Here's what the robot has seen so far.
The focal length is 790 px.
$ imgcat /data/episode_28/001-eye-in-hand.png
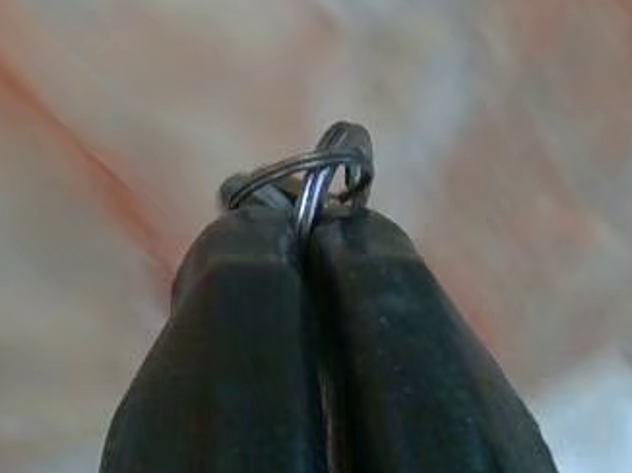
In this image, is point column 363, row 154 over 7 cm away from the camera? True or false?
true
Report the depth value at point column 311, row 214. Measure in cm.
around 9.1 cm
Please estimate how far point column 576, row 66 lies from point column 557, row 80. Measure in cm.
around 1.0 cm
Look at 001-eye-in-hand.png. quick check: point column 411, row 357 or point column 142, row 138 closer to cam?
point column 411, row 357
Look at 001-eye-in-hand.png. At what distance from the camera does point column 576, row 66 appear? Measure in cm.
around 32.0 cm
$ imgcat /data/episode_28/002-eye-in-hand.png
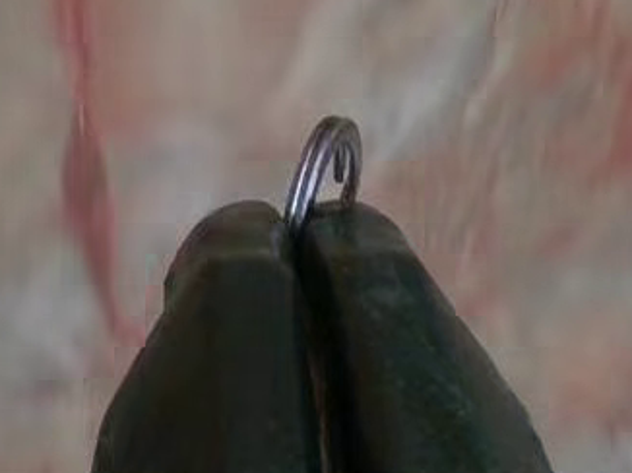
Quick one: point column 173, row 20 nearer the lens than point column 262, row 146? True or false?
true
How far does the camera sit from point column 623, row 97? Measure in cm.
around 31.7 cm
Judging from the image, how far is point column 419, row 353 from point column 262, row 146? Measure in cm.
around 21.9 cm
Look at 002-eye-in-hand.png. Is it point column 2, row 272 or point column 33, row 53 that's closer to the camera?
point column 33, row 53
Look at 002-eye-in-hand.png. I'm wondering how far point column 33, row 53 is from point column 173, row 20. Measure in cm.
around 4.3 cm
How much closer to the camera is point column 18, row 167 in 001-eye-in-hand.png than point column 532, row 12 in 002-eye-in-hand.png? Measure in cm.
5.1 cm
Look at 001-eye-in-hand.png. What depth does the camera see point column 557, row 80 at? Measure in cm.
around 31.9 cm
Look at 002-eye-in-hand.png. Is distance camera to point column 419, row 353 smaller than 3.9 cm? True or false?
false
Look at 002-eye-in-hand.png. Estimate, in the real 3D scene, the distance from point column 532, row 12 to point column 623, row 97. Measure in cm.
around 7.2 cm
